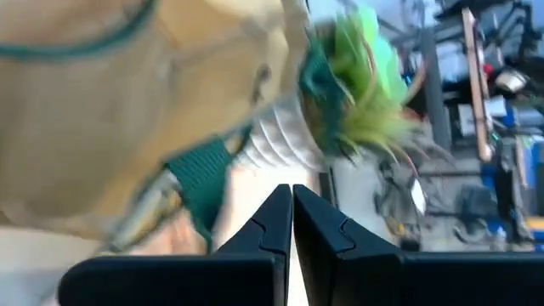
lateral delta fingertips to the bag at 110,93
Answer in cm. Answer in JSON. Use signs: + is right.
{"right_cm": -13.8}
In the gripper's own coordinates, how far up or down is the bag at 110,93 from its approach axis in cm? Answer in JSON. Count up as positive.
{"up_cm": 2.2}
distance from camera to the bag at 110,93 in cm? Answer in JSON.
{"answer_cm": 21.9}
